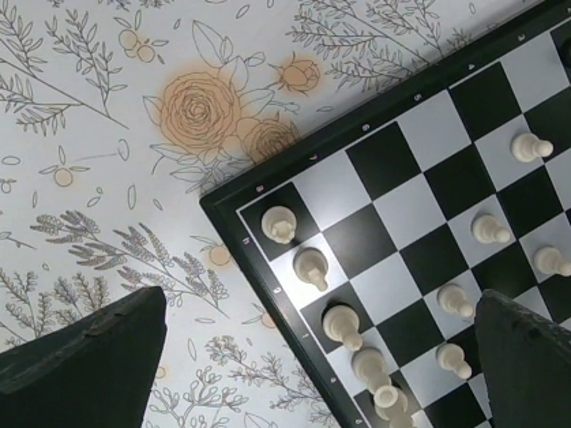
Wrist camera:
The point at (556, 81) appears at a camera distance of two hundred eighty millimetres.
The distance from the camera to the point at (280, 225) comes out to two hundred seventy-one millimetres.
Comparing the point at (2, 415) with the point at (360, 74), the nearer to the camera is the point at (2, 415).
In the real scene, the point at (556, 81) and the point at (360, 74) are separated by one hundred seven millimetres, point to point.
From where the picture was taken, the point at (485, 171) is about two hundred eighty-five millimetres away.
Relative to the camera, the point at (559, 120) sits at a depth of two hundred eighty-four millimetres.
Along the camera's viewing axis, the point at (472, 331) is three hundred one millimetres out.
As the crow flies, the point at (280, 225) to the point at (472, 331) is one hundred thirty-two millimetres.
